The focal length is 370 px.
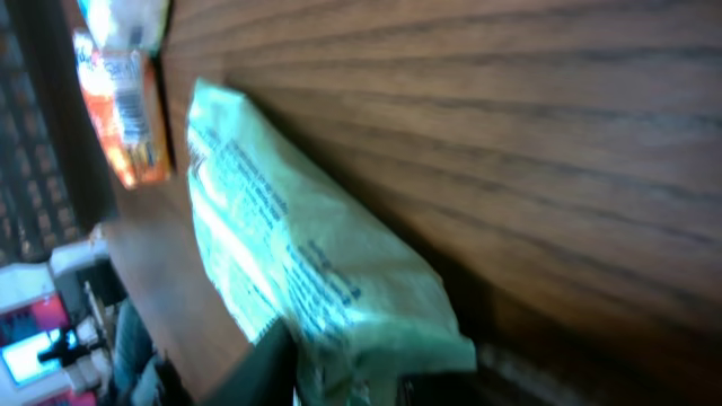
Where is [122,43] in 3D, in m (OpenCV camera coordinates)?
(-0.105, -0.071, 0.162)

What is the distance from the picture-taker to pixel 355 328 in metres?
0.068

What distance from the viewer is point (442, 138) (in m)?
0.073

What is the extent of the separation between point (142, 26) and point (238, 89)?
6.8 cm

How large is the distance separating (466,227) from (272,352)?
0.150 ft

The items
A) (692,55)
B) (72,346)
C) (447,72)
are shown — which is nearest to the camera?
(692,55)

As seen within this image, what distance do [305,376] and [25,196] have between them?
469 mm

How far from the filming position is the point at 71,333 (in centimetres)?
190.9

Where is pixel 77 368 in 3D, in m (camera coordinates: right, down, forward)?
(-1.448, 0.862, 1.873)

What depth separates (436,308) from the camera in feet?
0.232

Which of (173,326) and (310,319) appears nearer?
(310,319)

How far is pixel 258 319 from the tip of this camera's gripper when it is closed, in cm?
2.7

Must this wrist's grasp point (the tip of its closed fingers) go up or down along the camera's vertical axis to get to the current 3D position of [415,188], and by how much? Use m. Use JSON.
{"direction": "up", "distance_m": 0.038}

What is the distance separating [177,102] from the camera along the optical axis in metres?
0.181

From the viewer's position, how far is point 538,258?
65mm

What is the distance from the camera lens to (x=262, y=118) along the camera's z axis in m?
0.109

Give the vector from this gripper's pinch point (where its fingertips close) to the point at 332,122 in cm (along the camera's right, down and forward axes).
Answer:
(-0.7, -5.6, 0.2)

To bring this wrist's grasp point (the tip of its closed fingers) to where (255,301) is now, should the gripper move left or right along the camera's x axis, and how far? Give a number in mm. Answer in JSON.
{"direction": "left", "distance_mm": 27}

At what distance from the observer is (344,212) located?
3.36 inches

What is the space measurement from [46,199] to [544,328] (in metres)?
0.514

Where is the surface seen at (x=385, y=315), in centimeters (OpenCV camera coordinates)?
(0.5, 2.1, 6.7)

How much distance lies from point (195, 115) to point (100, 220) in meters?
0.456

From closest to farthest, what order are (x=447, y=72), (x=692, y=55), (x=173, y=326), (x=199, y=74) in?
1. (x=692, y=55)
2. (x=447, y=72)
3. (x=199, y=74)
4. (x=173, y=326)

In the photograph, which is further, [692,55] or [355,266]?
[355,266]

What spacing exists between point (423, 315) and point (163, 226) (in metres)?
0.268

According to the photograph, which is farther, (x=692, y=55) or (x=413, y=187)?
(x=413, y=187)

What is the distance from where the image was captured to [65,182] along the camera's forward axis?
0.419 m
